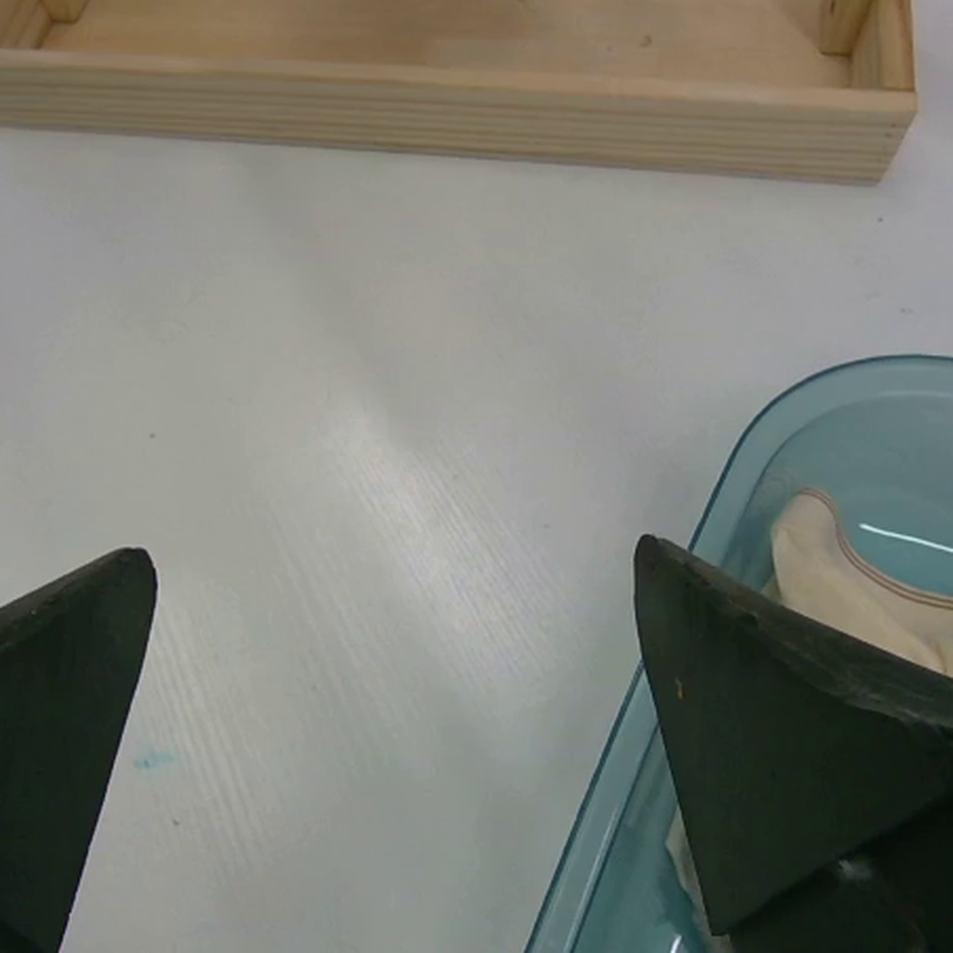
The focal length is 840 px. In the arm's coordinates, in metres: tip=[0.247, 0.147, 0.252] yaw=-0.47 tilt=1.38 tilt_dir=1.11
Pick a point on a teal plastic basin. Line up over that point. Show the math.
Teal plastic basin: pixel (951, 463)
Where the gripper would land: (459, 760)
Error right in the image ≈ 0.204 m
Error up in the image ≈ 0.098 m
Image right, in the arm's axes = (cos(yaw), sin(yaw)) = (cos(-0.47), sin(-0.47)) = (0.892, -0.453)
Image up, in the arm's axes = (-sin(yaw), cos(yaw)) = (0.453, 0.892)
Move = error right * image right + error up * image up = 0.204 * (0.892, -0.453) + 0.098 * (0.453, 0.892) = (0.226, -0.005) m
Target = tip + move = (0.247, 0.147) + (0.226, -0.005) = (0.473, 0.142) m
Distance to move = sqrt(0.226^2 + (-0.005)^2) = 0.226 m
Lined up before the move (within 0.02 m)? 0.226 >= 0.02, so no
